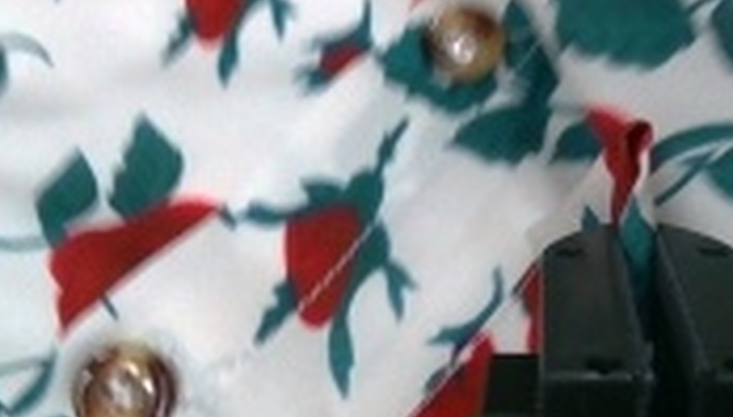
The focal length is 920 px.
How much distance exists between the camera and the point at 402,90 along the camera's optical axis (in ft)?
0.448

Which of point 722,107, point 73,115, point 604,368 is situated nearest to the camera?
point 604,368

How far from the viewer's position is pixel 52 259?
0.468ft

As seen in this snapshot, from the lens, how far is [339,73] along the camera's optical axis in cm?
14.4

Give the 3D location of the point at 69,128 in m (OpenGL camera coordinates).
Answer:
(-0.044, 0.012, -0.152)

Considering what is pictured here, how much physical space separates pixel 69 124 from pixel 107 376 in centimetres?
4.3

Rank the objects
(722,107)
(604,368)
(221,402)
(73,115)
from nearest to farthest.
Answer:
(604,368)
(722,107)
(221,402)
(73,115)

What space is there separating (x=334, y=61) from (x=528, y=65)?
38 mm

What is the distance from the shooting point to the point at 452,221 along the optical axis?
0.392ft

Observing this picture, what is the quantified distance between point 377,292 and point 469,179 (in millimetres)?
23

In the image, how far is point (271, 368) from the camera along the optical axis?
0.420 ft

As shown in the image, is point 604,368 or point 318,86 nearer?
point 604,368

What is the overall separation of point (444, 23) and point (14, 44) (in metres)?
0.074

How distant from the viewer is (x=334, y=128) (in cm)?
13.9

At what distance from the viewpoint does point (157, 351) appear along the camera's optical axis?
0.431ft

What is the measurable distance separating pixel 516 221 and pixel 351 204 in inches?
1.27

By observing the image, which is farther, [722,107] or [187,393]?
[187,393]

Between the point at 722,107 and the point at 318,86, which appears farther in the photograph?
the point at 318,86

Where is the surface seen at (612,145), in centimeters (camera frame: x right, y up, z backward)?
(2.9, 0.8, -10.6)

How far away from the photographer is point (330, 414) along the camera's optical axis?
0.124 metres

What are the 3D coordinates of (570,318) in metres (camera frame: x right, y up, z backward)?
(0.019, -0.010, -0.082)

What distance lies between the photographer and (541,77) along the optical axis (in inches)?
4.66

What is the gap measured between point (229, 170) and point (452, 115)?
1.50 inches
